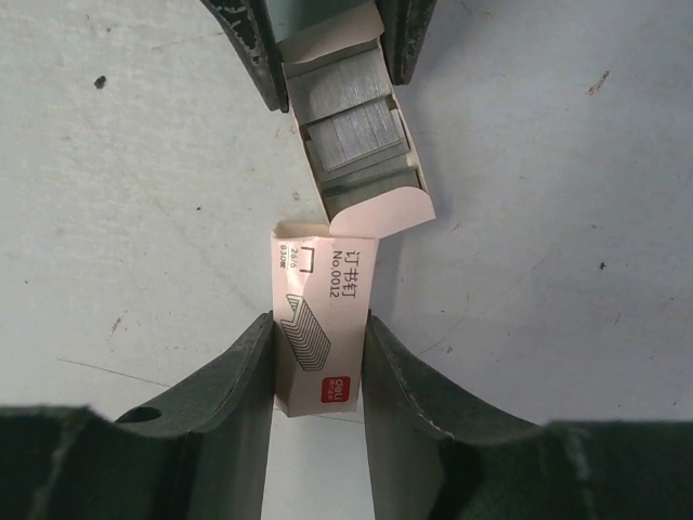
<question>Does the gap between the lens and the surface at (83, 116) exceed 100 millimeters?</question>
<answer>Yes</answer>
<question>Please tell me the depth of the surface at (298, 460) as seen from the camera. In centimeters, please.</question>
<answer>17.5 centimeters</answer>
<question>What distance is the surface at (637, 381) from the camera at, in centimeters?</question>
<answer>16.3 centimeters</answer>
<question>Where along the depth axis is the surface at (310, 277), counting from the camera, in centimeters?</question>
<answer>12.6 centimeters</answer>
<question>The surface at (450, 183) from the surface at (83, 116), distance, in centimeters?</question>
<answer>11.0 centimeters</answer>
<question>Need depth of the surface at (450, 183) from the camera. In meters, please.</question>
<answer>0.140 meters</answer>
